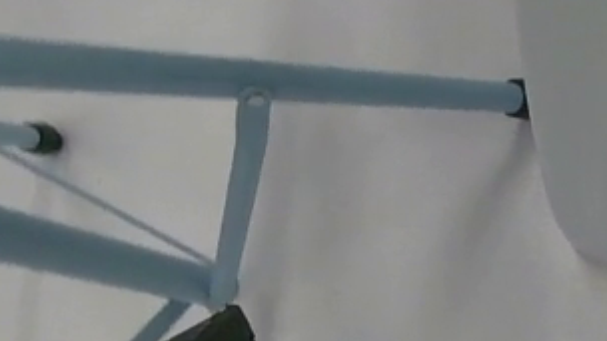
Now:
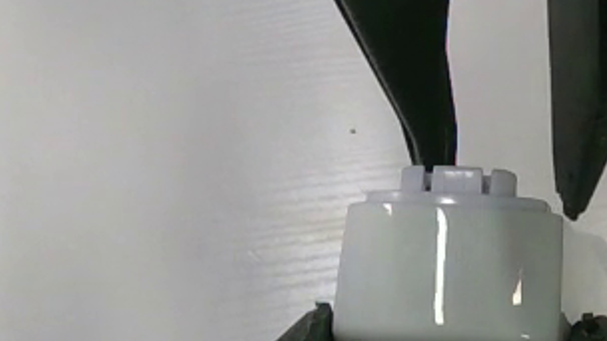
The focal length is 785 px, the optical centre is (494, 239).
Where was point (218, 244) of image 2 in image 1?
[442, 13]
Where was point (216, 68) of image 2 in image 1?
out of view
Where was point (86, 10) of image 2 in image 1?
out of view
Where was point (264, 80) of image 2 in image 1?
out of view
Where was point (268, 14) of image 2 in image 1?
out of view
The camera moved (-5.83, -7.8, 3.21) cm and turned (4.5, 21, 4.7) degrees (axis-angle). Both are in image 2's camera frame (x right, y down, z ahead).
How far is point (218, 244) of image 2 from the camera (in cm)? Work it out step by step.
Match in image 1: (442, 13)
Lens distortion: small
Without the rotation = (442, 13) rotated by (-4.5, -21, -4.7) degrees = (118, 77)
Parallax in y = 77 - 244 = -167 px
Pixels from centre = 77 - 239 = -162 px
Depth = (focal length * move down - pixels from centre * move ahead) / parallax = (785 * (-7.8) - (-162) * 3.21) / (-167) = (-6123 - (-520.02)) / (-167) = -5602.98 / (-167) = 33.6 cm
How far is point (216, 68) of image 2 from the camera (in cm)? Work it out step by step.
Match in image 1: out of view, so can't triangulate
Depth by eye ≈ 35.8 cm
